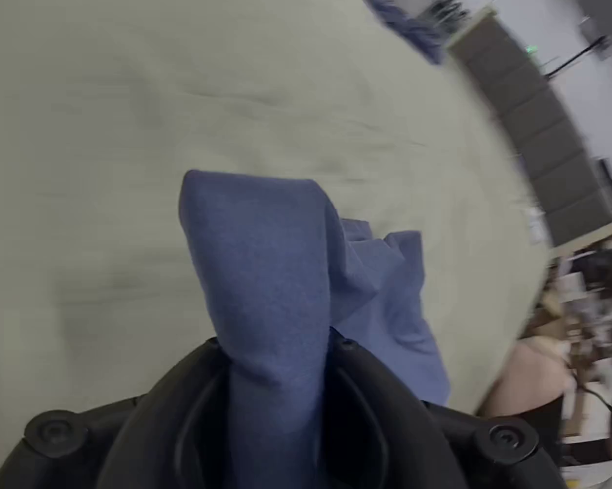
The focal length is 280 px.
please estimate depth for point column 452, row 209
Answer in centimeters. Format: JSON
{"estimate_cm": 37.2}
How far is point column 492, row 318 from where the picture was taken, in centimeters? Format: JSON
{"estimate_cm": 35.8}
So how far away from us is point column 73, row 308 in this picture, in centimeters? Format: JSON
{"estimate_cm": 11.6}
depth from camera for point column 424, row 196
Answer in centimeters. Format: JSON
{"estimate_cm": 33.6}
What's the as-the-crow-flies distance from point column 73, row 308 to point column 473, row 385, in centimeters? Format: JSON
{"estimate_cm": 40.9}
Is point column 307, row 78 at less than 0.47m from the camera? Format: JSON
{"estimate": true}
